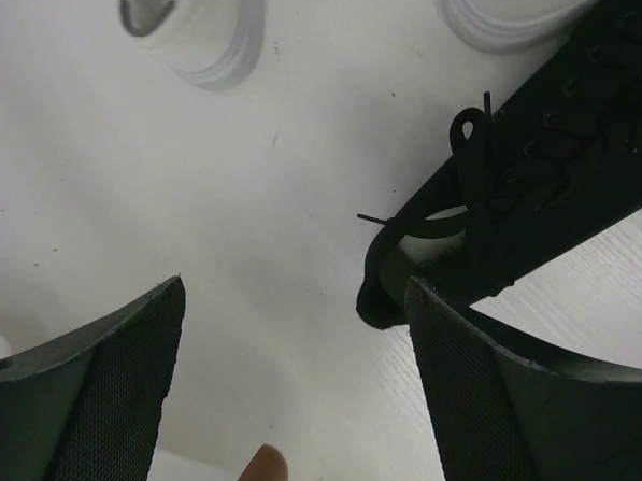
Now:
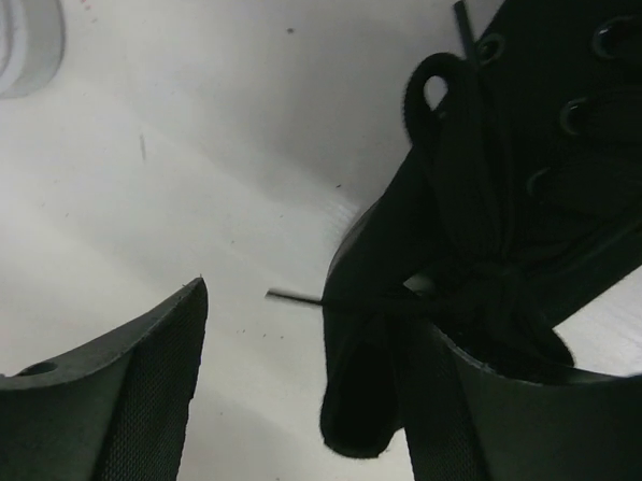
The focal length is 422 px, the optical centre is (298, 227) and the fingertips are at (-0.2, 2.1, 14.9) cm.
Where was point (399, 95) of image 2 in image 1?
[448, 128]
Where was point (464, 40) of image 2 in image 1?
[486, 111]
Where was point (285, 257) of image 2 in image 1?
[343, 231]
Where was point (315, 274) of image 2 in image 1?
[361, 246]
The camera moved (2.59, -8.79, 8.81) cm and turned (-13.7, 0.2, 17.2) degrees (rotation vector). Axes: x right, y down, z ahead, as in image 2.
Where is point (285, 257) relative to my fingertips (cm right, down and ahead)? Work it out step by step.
Match in image 1: (343, 231)
Lens distortion: small
Corrected for the turn = (343, 231) rotated by (13.7, -0.2, -17.2) degrees = (327, 116)
Shift in y = 116 − 257 = -141 px
Pixels from centre = 116 − 227 = -111 px
Depth = (focal length × move down − pixels from centre × move ahead) ÷ shift = (422 × (-8.79) − (-111) × 8.81) ÷ (-141) = (-3709.38 − (-977.91)) ÷ (-141) = -2731.47 ÷ (-141) = 19.4 cm
Right of the camera = (x − centre x) × depth ÷ focal length = (285 − 298) × 19.4 ÷ 422 = -0.6 cm
Down from the camera = (y − centre y) × depth ÷ focal length = (257 − 227) × 19.4 ÷ 422 = 1.4 cm
Offset = (right, down, depth) − fingertips = (-0.6, 1.4, 19.4) − (-0.2, 2.1, 14.9) = (-0.4, -0.7, 4.5) cm
Between the fingers? no
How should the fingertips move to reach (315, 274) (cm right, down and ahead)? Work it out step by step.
Match in image 1: (361, 246)
Lens distortion: small
Corrected for the turn = (361, 246) rotated by (13.7, -0.2, -17.2) degrees = (348, 126)
Shift in y = 126 − 274 = -148 px
Pixels from centre = 126 − 227 = -101 px
Depth = (focal length × move down − pixels from centre × move ahead) ÷ shift = (422 × (-8.79) − (-101) × 8.81) ÷ (-148) = (-3709.38 − (-889.81)) ÷ (-148) = -2819.57 ÷ (-148) = 19.1 cm
Right of the camera = (x − centre x) × depth ÷ focal length = (315 − 298) × 19.1 ÷ 422 = 0.8 cm
Down from the camera = (y − centre y) × depth ÷ focal length = (274 − 227) × 19.1 ÷ 422 = 2.1 cm
Offset = (right, down, depth) − fingertips = (0.8, 2.1, 19.1) − (-0.2, 2.1, 14.9) = (1.0, 0.0, 4.2) cm
Between the fingers? no
